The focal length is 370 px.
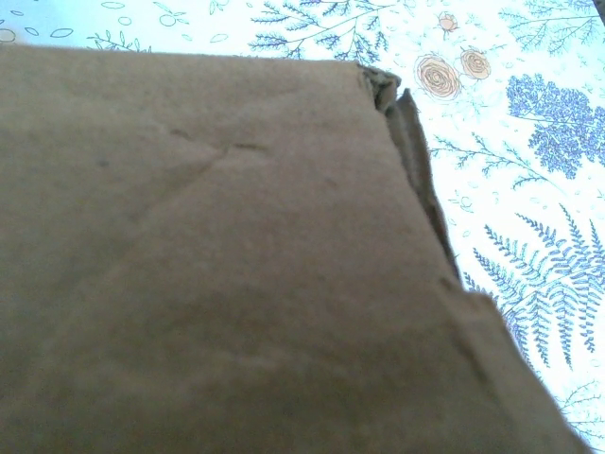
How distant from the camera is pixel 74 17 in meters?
0.19

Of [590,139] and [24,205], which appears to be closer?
[24,205]

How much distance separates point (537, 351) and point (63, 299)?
248mm

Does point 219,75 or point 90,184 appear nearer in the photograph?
point 90,184

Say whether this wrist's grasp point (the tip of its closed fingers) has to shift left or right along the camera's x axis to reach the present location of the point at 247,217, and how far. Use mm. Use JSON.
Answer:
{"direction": "left", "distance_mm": 24}

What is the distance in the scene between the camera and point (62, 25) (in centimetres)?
19.1

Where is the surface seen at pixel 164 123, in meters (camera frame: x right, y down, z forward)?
(-0.060, -0.044, 0.156)

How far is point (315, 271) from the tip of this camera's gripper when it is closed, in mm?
49

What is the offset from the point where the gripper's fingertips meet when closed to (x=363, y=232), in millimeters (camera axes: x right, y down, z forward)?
(23, -33, 58)

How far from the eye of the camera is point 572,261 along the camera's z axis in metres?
0.25

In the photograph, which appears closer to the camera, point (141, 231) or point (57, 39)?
point (141, 231)

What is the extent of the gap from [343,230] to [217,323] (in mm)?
60

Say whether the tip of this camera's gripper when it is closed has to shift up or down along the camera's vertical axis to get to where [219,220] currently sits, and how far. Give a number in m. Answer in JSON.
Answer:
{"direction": "up", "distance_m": 0.038}

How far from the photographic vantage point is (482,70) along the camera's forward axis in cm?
27.7

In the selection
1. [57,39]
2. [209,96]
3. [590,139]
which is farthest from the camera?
[590,139]

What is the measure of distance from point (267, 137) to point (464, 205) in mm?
143

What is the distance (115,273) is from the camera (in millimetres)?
130

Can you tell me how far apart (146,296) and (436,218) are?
0.16 meters

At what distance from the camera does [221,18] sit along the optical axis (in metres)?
0.22

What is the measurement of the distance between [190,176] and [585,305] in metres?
0.26

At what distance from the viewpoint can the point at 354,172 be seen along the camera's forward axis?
160 millimetres

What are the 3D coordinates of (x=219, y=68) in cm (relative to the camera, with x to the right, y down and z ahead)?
(-4.1, -7.5, 17.4)

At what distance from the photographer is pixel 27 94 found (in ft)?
0.51

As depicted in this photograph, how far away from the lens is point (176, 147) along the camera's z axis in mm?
152

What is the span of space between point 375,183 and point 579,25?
32.0 cm

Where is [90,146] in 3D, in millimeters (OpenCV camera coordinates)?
(-87, -33, 148)

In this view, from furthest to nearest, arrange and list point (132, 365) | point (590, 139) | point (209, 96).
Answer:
point (590, 139) > point (209, 96) > point (132, 365)
